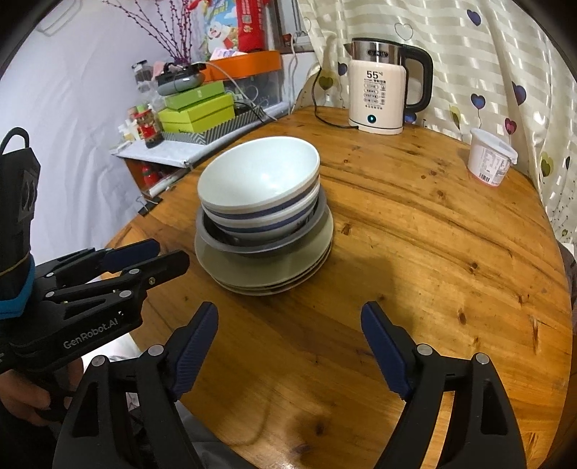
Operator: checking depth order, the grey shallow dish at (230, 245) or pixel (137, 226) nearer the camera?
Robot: grey shallow dish at (230, 245)
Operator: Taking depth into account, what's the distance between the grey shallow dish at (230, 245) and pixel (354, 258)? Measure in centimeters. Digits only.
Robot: 13.0
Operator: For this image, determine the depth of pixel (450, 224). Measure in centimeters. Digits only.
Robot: 24.3
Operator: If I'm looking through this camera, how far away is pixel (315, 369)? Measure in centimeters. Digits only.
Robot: 16.2
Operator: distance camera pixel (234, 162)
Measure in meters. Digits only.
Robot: 0.214
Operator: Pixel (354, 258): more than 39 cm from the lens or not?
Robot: nope
